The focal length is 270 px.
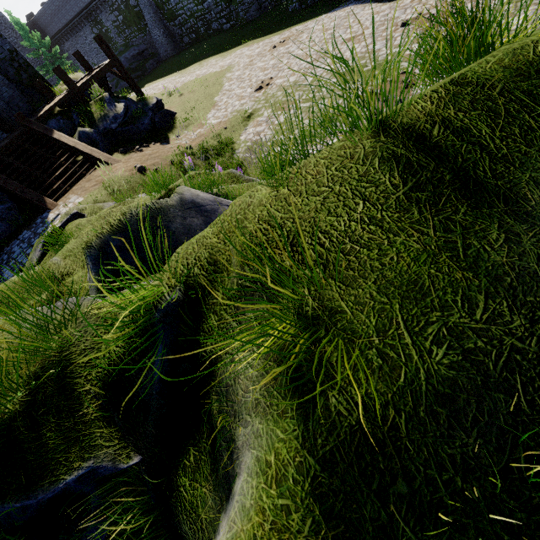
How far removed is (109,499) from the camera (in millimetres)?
2033

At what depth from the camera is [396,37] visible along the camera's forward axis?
36.6ft

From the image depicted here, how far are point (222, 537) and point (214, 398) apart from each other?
30.9 inches

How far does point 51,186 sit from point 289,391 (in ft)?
50.4

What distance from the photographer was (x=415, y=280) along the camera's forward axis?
1.38 meters

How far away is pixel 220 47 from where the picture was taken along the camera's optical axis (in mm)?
23750

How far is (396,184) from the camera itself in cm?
162

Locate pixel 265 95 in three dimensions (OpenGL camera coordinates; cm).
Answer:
(-23, 868, -1345)

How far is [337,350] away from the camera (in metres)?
1.38

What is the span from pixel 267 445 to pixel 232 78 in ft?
67.7

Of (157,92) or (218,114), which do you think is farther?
(157,92)

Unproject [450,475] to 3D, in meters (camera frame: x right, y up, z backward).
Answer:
(0.76, -0.86, -1.14)

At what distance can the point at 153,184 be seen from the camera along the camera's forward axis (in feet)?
20.2

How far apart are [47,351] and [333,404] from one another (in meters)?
2.55

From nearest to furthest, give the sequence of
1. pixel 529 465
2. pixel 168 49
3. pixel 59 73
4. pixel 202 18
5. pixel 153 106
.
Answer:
pixel 529 465, pixel 59 73, pixel 153 106, pixel 202 18, pixel 168 49

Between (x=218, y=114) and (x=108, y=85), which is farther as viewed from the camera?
(x=108, y=85)

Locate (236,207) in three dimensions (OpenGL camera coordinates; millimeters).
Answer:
(-273, 515, -2211)

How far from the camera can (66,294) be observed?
200 inches

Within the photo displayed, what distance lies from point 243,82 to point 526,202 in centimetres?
1826

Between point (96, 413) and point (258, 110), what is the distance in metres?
13.8

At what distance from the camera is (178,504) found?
6.48ft

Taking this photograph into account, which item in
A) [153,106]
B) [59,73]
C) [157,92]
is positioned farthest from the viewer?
[157,92]

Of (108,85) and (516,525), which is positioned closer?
(516,525)
